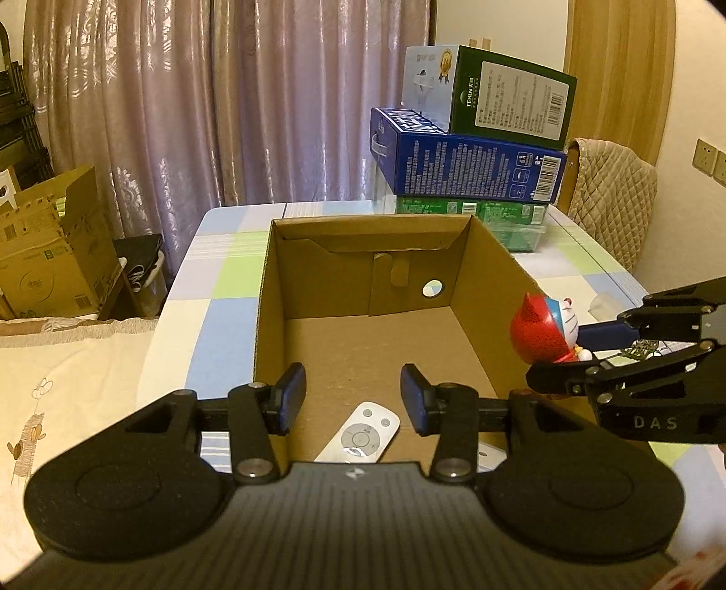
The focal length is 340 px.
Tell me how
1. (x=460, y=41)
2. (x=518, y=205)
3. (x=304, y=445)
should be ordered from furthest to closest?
(x=460, y=41)
(x=518, y=205)
(x=304, y=445)

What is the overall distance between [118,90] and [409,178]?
4.556 feet

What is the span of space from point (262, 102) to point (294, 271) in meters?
1.133

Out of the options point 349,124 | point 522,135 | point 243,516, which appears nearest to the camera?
point 243,516

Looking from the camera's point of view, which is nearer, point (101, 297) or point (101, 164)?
point (101, 297)

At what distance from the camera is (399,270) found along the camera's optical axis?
0.365m

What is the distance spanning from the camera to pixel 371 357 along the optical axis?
1.157ft

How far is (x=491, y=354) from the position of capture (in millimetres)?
325

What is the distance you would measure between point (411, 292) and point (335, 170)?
3.807 ft

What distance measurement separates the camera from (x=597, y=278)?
0.491 m

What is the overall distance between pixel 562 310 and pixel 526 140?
0.360m

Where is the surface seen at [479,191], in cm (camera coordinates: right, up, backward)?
(18.0, 14.1, -45.8)

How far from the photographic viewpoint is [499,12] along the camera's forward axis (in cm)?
67.1

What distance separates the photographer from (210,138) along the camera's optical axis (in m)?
1.219

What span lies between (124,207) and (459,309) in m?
1.598

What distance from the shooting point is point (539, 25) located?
21.60 inches

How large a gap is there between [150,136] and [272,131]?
1.803 ft

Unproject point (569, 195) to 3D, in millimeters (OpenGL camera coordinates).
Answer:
(510, 221, -673)

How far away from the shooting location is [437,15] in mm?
1011

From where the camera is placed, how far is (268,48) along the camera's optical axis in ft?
3.449

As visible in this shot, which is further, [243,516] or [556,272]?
[556,272]

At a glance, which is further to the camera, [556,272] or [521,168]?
[556,272]

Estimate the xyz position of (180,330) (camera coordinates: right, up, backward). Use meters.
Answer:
(-0.209, -0.050, -0.366)
